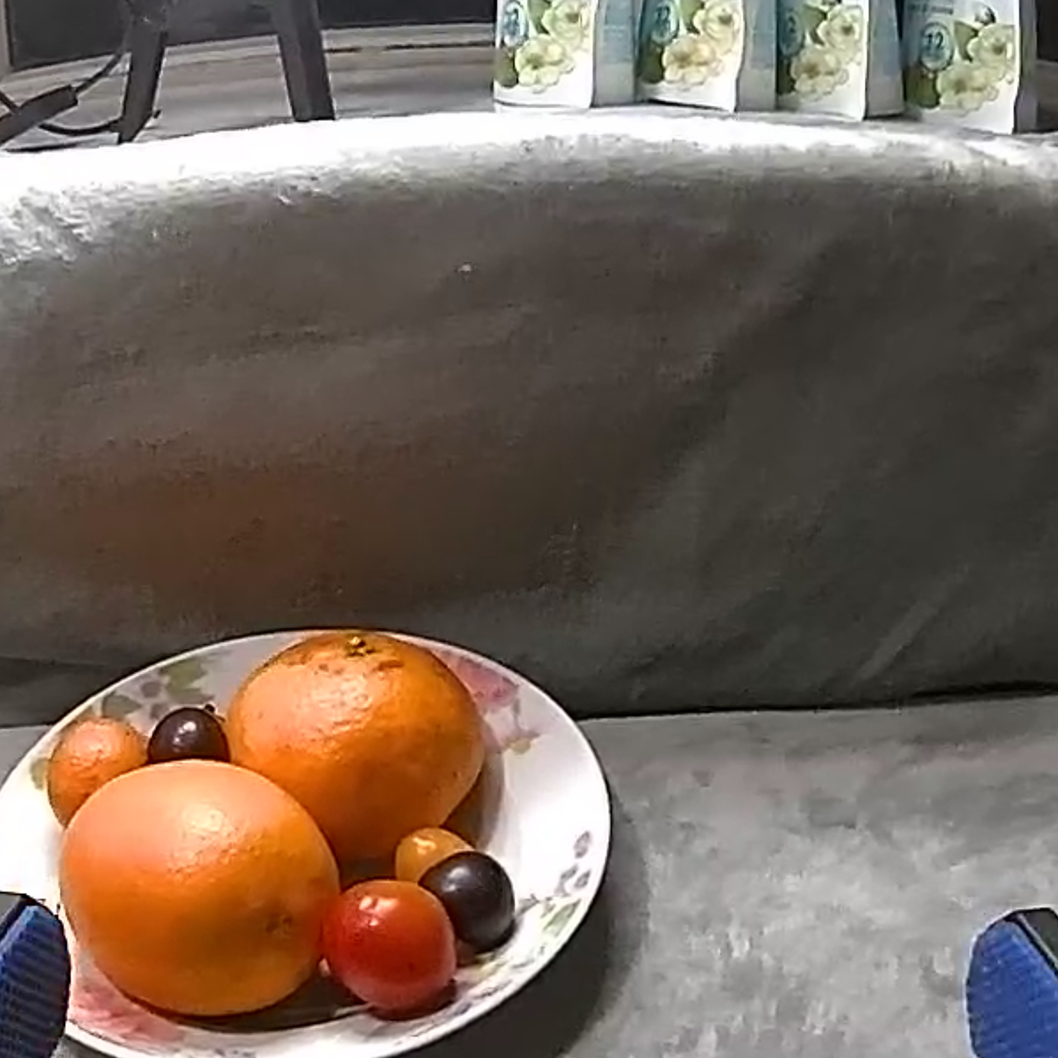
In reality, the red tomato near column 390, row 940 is 32 millimetres wide.
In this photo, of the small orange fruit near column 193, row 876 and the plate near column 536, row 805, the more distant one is the plate.
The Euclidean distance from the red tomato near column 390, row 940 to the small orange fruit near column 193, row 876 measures 46 millimetres.
